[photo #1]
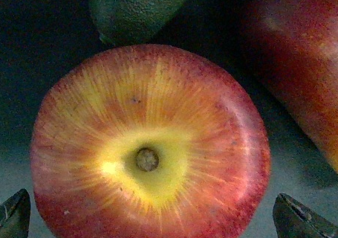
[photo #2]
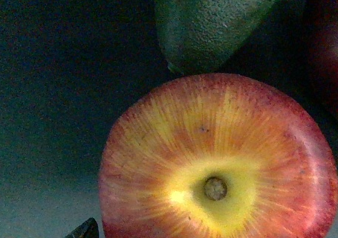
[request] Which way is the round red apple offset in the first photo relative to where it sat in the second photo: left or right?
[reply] left
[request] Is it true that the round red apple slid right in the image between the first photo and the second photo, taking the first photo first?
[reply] yes
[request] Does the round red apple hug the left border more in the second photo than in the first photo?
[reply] no
